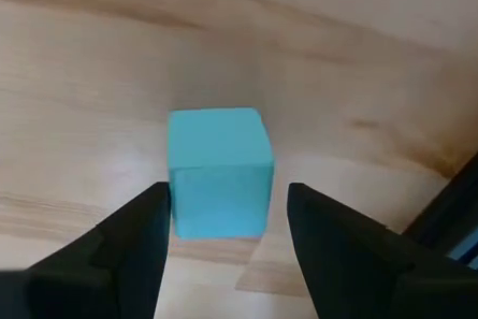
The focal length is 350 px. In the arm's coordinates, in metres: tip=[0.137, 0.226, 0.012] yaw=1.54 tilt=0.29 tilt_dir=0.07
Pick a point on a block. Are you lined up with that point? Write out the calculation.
Block: at (219, 171)
Spot straight below the gripper: (233, 192)
Error right in the image ~ -0.006 m
Error up in the image ~ 0.018 m
Image right, in the arm's axes = (cos(yaw), sin(yaw)) = (cos(1.54), sin(1.54)) = (0.031, 1.000)
Image up, in the arm's axes = (-sin(yaw), cos(yaw)) = (-1.000, 0.031)
Move = error right * image right + error up * image up = -0.006 * (0.031, 1.000) + 0.018 * (-1.000, 0.031) = (-0.018, -0.005) m
Goal = tip + move = (0.137, 0.226) + (-0.018, -0.005) = (0.119, 0.221) m
Distance to move = sqrt((-0.018)**2 + (-0.005)**2) = 0.019 m
Lined up (within 0.02 m)? 0.019 < 0.02, so yes
